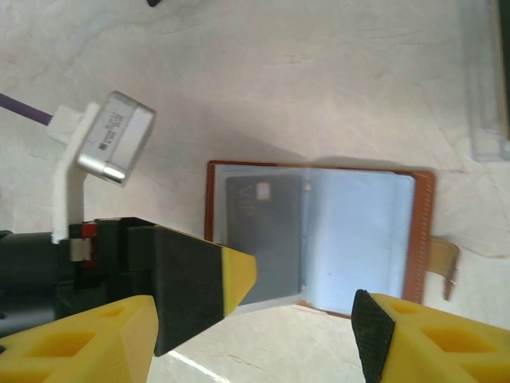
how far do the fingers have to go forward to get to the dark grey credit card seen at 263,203 13.2 cm along the approach axis.
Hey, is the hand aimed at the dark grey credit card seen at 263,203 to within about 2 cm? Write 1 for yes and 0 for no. 0
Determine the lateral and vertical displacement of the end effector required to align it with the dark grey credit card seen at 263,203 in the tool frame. Move the gripper 0.7 cm to the right and 3.4 cm down.
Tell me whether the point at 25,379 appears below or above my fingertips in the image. In the image, the point at 25,379 is below the fingertips.
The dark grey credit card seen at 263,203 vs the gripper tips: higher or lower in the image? In the image, the dark grey credit card seen at 263,203 appears higher than the gripper tips.
